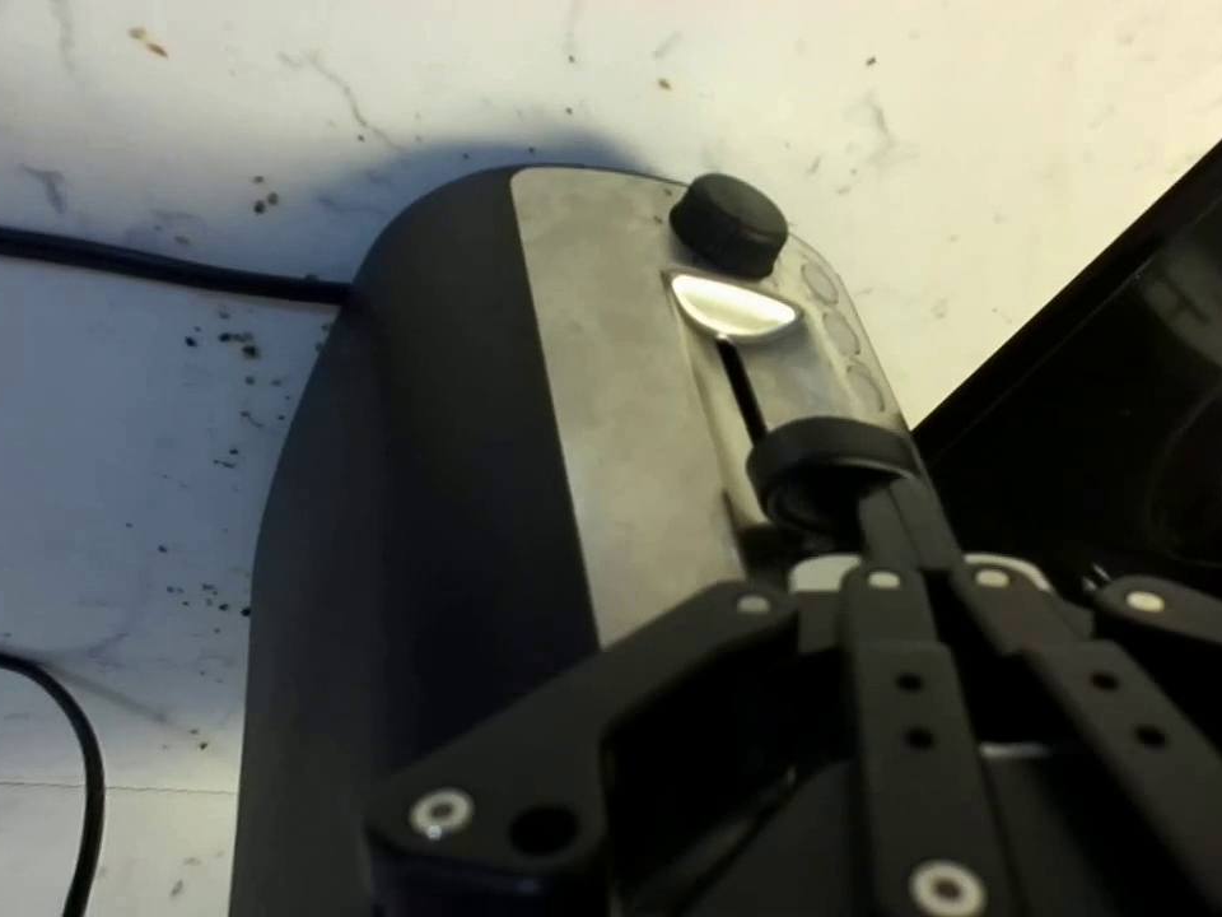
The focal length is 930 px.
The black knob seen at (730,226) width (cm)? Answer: Roughly 2.8 centimetres.
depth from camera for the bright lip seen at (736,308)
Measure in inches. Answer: The bright lip seen at (736,308) sits about 8.7 inches away.
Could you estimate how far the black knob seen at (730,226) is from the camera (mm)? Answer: The black knob seen at (730,226) sits about 224 millimetres away.
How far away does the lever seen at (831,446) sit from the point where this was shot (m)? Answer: The depth is 0.175 metres.
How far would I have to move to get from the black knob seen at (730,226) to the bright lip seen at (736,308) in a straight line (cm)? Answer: Close to 2.1 centimetres.
